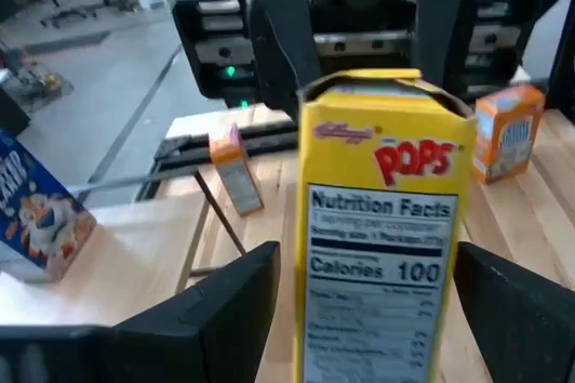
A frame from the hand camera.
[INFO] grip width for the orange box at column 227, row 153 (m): 0.039
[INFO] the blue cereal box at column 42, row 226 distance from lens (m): 0.311
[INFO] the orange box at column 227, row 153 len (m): 0.133
